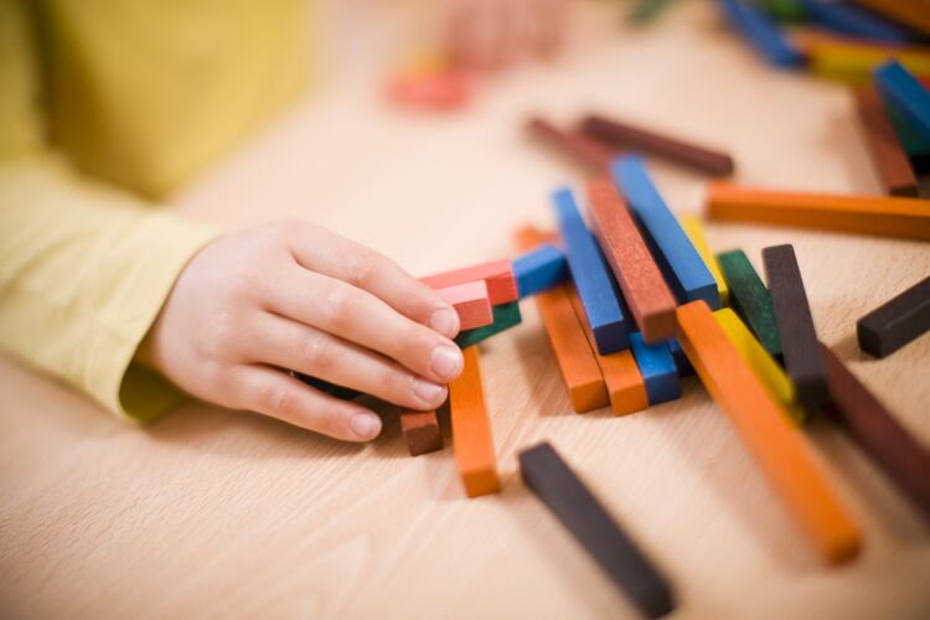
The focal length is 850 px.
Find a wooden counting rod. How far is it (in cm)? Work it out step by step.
Position in the image: (769, 435)
Endpoints: (682, 306), (848, 559)
Apparent size = √((848 − 682)² + (559 − 306)²) = 303 px
Real size ≈ 8.2 cm
Distance = focal length × real size ÷ apparent size = 850 × 8.2 ÷ 303 = 23.0 cm
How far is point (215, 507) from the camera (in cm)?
26.3
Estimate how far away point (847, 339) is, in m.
0.27
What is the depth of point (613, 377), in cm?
25.9
